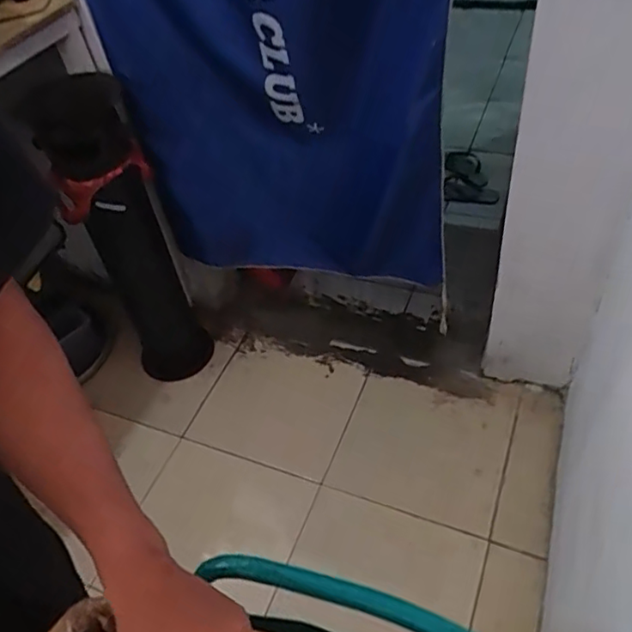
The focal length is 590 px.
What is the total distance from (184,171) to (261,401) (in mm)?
630

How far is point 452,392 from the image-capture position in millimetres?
1534

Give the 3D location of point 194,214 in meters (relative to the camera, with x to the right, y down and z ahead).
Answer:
(-0.304, -0.255, 1.480)

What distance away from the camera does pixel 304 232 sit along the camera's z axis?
1450 mm

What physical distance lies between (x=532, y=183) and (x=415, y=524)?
780 millimetres

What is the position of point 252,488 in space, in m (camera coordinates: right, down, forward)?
(-0.160, 0.432, 1.481)

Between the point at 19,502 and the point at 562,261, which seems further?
the point at 562,261

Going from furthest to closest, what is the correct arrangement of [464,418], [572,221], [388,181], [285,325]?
[285,325] → [464,418] → [388,181] → [572,221]

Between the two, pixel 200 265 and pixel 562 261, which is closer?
pixel 562 261

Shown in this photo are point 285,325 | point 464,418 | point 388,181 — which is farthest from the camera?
point 285,325

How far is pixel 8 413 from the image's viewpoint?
428 millimetres

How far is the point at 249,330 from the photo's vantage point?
1721 millimetres

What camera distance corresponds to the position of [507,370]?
152.4 cm

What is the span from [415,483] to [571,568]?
1.211 feet

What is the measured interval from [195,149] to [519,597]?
121.8 centimetres

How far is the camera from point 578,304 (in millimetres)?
1326

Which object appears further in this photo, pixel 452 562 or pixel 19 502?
pixel 452 562

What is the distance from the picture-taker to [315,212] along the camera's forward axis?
4.670 ft

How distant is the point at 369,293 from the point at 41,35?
1041 millimetres

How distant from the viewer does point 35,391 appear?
42.7 cm

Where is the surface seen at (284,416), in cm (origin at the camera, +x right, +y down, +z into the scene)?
(-8.3, 26.4, 155.9)

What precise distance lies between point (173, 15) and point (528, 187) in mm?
768

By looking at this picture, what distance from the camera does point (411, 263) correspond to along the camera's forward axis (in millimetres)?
1402
